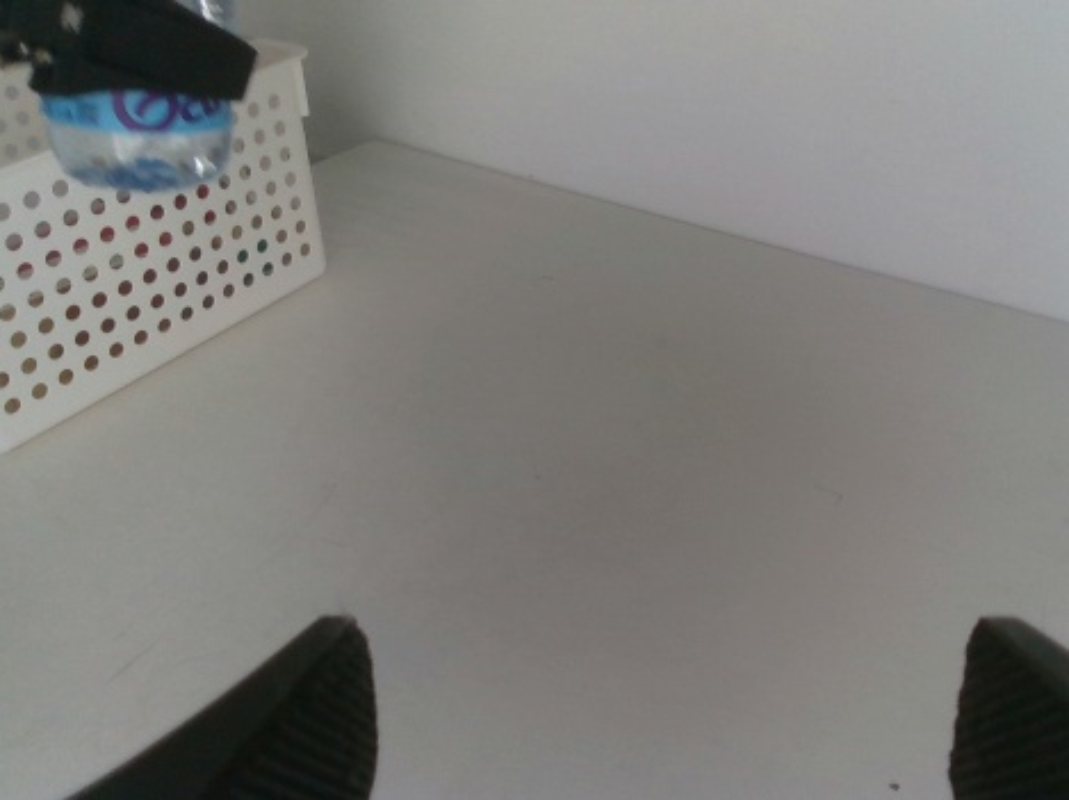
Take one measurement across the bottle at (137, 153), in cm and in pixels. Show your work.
True span ≈ 3.6 cm
Opposite edges: (137, 90), (137, 190)
Span in the image = 190 − 90 = 100 px
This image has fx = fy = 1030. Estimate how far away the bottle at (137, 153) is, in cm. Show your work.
Depth = focal length × true span ÷ span in the image = 1030 × 3.6 ÷ 100 = 37.1 cm
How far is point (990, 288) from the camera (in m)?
0.61
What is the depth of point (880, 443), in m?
0.52
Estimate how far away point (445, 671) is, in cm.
40.6
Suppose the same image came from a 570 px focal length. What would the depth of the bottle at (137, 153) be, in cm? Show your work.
Depth = focal length × true span ÷ span in the image = 570 × 3.6 ÷ 100 = 20.5 cm
